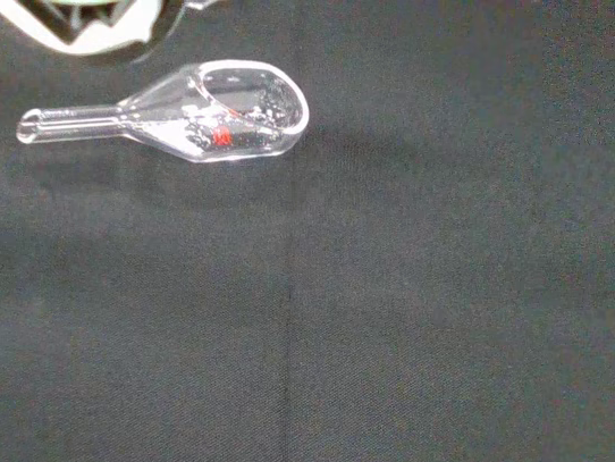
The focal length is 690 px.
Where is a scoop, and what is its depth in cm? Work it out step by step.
Position in the image: (195, 112)
Endpoints: (15, 132), (307, 102)
Size in pixels = √((307 − 15)² + (132 − 102)²) = 294 px
Real size ≈ 11.0 cm
Distance from the camera = focal length × real size ÷ size in pixels = 690 × 11.0 ÷ 294 = 25.8 cm
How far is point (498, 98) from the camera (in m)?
0.32
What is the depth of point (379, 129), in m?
0.29
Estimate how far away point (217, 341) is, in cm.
23.9
